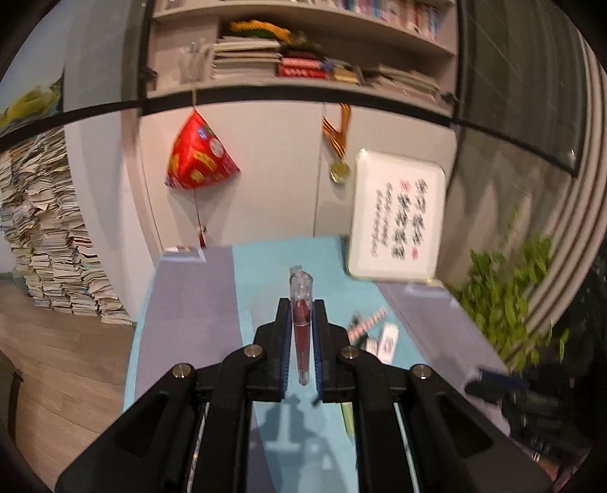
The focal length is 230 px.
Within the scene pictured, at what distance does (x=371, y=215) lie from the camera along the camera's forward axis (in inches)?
16.44

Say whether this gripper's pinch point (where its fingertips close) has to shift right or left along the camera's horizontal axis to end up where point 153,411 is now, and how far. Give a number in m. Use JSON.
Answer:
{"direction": "left", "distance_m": 0.046}

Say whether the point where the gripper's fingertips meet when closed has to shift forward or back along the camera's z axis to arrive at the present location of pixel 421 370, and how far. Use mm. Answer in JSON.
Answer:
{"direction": "back", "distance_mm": 65}

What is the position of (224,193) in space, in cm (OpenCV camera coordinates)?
(-23.3, -15.6, 63.4)

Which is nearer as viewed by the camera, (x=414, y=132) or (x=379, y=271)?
(x=379, y=271)

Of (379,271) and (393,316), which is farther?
(379,271)

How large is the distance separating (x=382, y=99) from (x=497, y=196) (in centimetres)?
52.9

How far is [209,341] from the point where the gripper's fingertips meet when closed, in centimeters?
24.4

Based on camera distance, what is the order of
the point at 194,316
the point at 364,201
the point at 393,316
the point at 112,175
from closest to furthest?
1. the point at 194,316
2. the point at 393,316
3. the point at 364,201
4. the point at 112,175

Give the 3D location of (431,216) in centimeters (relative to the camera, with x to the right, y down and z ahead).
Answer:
(25.2, -6.3, 41.2)

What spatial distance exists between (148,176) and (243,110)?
1.087 ft

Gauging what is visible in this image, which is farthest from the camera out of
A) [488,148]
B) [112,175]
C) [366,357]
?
[488,148]

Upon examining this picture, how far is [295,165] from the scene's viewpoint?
2.083 feet

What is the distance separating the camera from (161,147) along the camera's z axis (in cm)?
50.5

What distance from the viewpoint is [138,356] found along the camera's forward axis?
0.252 metres

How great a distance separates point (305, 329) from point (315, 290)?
296 millimetres

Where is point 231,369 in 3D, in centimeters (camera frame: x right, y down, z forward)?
(-2.4, 4.0, 6.7)

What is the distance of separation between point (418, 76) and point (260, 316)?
0.948 meters

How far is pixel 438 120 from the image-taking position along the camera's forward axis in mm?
645

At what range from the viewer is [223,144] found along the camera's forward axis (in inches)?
21.67

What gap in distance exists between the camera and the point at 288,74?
1.628 feet

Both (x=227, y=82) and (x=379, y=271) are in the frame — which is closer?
(x=379, y=271)

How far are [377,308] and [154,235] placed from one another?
68.2 cm

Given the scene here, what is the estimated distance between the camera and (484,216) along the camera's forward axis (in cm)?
68.6

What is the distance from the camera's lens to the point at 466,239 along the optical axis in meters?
0.788

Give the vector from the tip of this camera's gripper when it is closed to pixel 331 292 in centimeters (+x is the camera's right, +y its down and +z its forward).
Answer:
(4.8, 4.5, 27.7)

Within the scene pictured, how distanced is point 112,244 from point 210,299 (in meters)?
0.498
